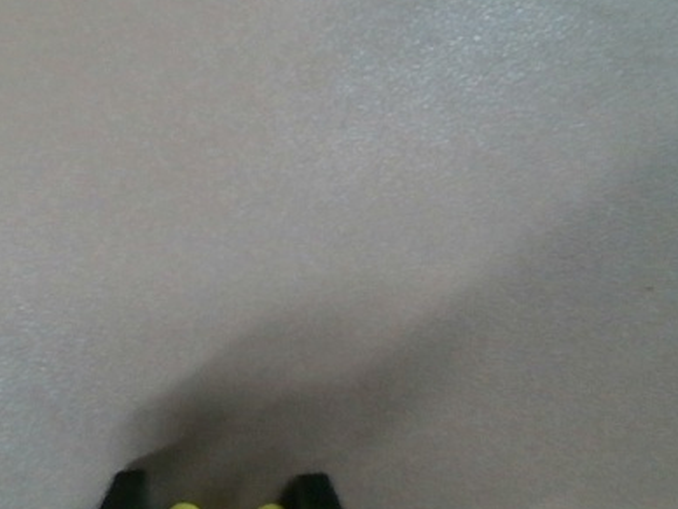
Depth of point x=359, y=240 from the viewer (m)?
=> roughly 0.154 metres
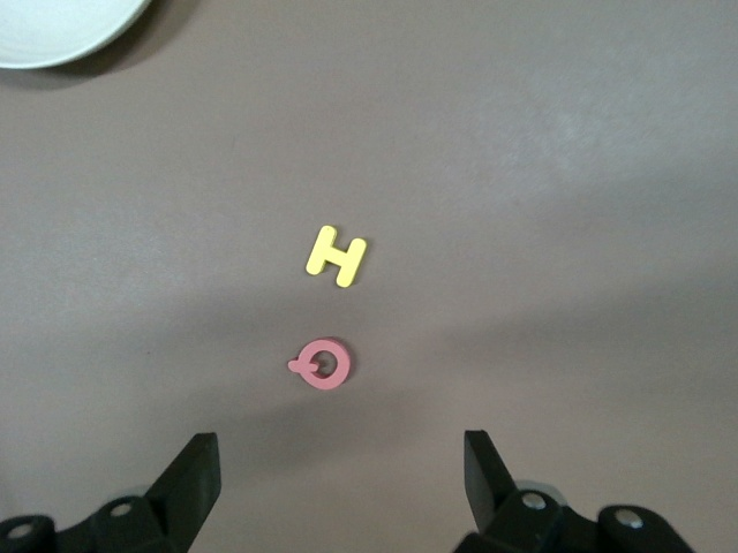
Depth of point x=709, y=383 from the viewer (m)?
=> roughly 0.277 metres
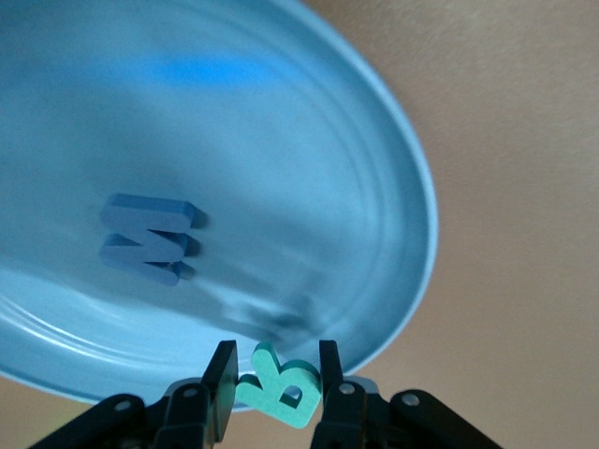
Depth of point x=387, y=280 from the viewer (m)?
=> roughly 0.147 metres
